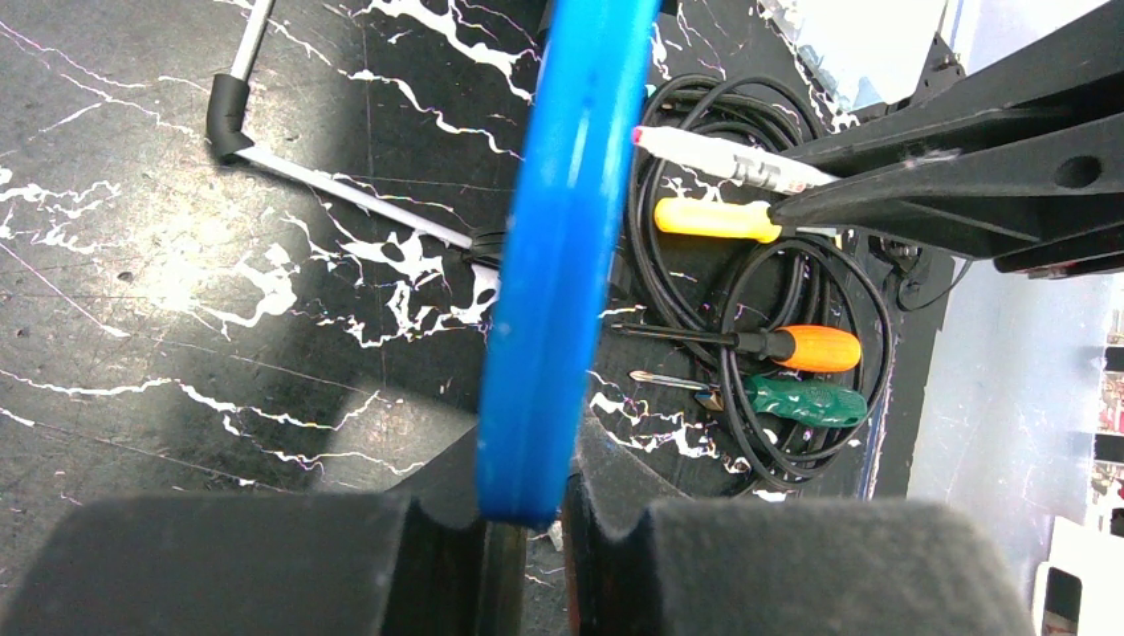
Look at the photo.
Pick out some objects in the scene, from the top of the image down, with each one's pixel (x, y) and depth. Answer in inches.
1. silver metal rod: [241, 66]; 7.7 in
2. silver metal rod: [321, 182]; 8.2 in
3. yellow screwdriver: [672, 215]; 10.9 in
4. black cable: [815, 276]; 14.0 in
5. orange screwdriver: [803, 347]; 12.1 in
6. green screwdriver: [811, 403]; 12.4 in

